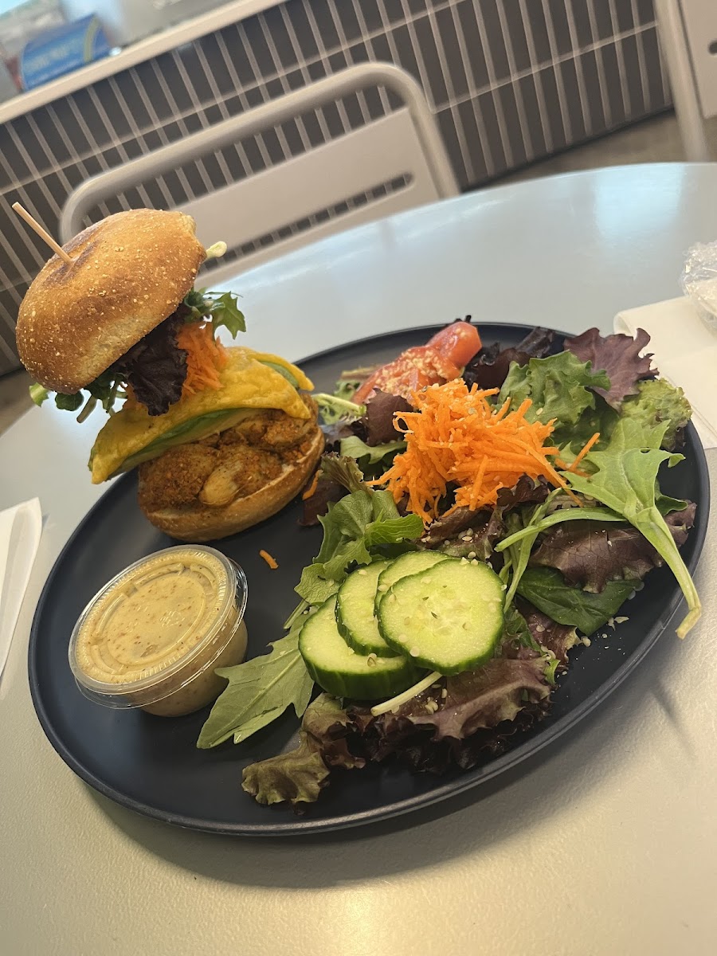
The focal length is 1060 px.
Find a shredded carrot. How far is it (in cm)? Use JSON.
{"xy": [468, 449], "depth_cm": 38.0}
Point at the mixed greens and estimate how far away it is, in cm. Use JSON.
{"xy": [465, 570], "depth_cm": 34.7}
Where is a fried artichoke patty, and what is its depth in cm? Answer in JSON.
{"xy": [225, 462], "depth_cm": 46.6}
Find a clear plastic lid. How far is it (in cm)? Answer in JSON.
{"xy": [157, 625], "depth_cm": 39.0}
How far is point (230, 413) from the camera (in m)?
0.467
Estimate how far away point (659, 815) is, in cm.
29.7
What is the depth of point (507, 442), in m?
0.371
